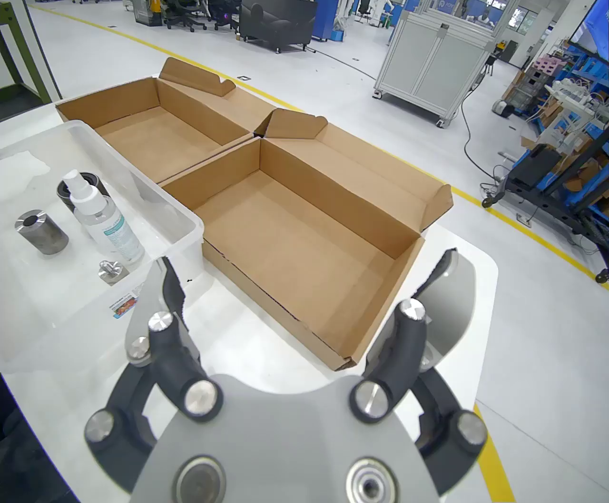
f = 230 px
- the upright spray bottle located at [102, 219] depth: 0.242m
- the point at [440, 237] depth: 0.444m
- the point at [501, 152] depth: 2.299m
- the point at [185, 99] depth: 0.480m
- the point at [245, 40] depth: 3.505m
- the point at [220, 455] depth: 0.048m
